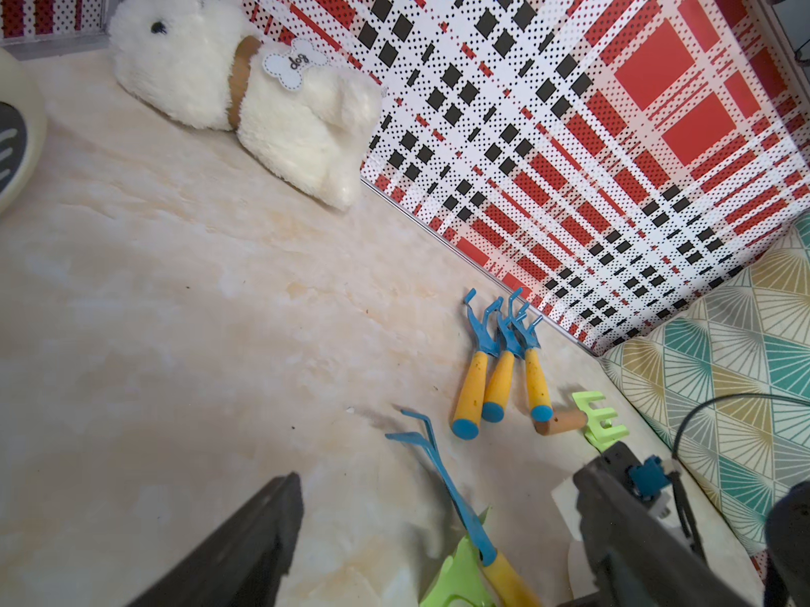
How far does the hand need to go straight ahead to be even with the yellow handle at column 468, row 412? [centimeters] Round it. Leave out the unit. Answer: 18
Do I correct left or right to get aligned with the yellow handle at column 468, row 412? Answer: right
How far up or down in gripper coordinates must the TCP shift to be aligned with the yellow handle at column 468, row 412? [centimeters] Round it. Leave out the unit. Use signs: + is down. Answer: 14
